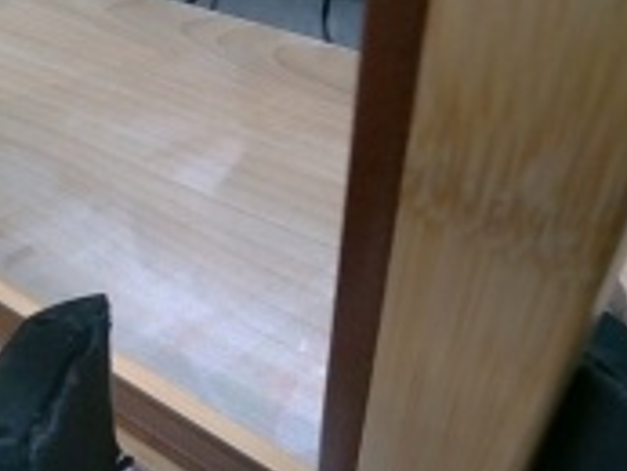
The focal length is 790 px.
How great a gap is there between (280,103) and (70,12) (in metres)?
0.125

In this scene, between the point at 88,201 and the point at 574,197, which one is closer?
the point at 574,197

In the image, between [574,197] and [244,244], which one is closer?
[574,197]

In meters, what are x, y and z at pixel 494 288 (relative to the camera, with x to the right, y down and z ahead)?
(0.015, 0.004, 0.066)

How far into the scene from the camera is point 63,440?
7.5cm

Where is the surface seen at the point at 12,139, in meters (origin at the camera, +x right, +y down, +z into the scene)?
(-0.123, -0.039, 0.316)

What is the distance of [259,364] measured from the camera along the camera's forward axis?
0.242 metres

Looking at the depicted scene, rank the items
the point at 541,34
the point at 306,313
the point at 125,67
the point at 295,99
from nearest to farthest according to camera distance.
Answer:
the point at 541,34
the point at 306,313
the point at 295,99
the point at 125,67

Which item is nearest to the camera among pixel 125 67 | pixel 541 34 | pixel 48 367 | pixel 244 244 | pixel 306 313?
pixel 541 34

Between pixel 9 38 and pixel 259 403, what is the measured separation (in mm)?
228

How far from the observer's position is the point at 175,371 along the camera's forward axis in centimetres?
24.2

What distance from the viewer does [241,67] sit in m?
0.334

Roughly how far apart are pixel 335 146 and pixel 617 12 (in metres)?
0.249

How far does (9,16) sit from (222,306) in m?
0.207

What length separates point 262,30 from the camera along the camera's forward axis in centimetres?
34.8

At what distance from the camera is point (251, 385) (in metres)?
0.237

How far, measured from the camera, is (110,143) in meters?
0.310

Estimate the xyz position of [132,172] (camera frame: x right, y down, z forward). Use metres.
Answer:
(-0.070, -0.024, 0.299)

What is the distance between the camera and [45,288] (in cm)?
26.5

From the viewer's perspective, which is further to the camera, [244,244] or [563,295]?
[244,244]

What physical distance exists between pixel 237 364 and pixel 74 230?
0.086 m

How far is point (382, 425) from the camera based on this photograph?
0.259 ft

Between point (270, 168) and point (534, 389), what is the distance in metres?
0.231
